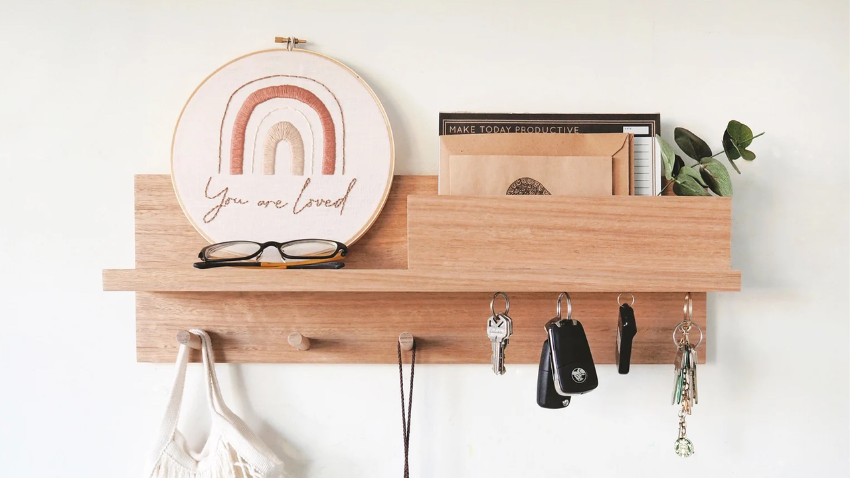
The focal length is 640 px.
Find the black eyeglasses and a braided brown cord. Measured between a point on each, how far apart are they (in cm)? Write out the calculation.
Black eyeglasses: pixel (287, 251), depth ≈ 60.8 cm
Braided brown cord: pixel (410, 407), depth ≈ 60.6 cm
Difference across the image ≈ 18.7 cm
Depth difference = 60.8 − 60.6 = 0.2 cm
Distance = √(difference across the image² + depth difference²) = √(18.7² + 0.2²) = 18.7 cm
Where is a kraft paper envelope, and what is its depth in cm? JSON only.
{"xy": [543, 148], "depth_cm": 58.7}
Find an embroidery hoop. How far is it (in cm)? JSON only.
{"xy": [346, 70], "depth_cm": 61.9}
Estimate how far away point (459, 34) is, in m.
0.634
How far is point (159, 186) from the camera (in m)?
0.617
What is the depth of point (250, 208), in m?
0.611
